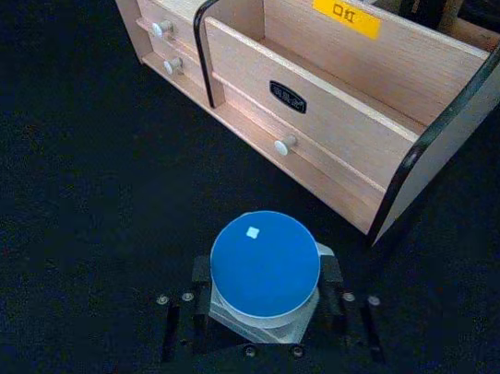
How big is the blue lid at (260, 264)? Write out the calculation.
True span ≈ 4.5 cm
Endpoints: (210, 264), (319, 264)
Span in the image = 319 - 210 = 109 px
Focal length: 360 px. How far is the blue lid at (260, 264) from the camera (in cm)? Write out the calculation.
Depth = focal length · true span / span in the image = 360 · 4.5 / 109 = 14.9 cm
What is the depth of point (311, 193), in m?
0.259
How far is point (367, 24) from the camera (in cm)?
21.7
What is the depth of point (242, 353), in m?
0.100
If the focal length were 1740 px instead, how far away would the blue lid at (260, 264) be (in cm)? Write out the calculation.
Depth = focal length · true span / span in the image = 1740 · 4.5 / 109 = 71.8 cm
